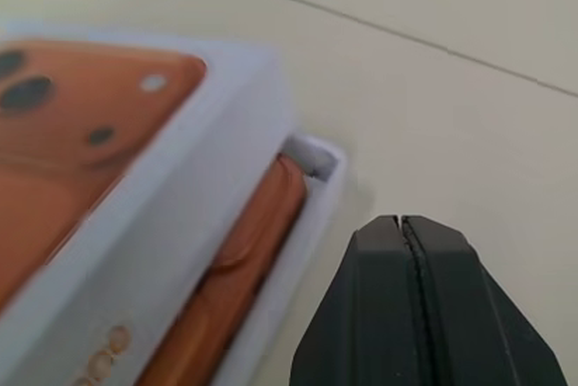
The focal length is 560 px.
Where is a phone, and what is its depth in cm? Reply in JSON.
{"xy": [198, 367], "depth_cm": 11.6}
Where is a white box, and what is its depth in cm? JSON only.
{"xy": [275, 271], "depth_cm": 14.4}
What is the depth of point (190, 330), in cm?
11.7
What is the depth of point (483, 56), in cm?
23.6
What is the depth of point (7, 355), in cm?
8.4
